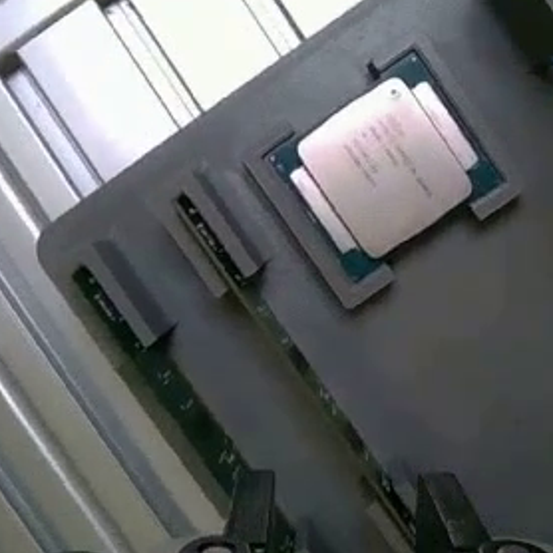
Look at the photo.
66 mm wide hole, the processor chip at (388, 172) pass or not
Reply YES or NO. YES.
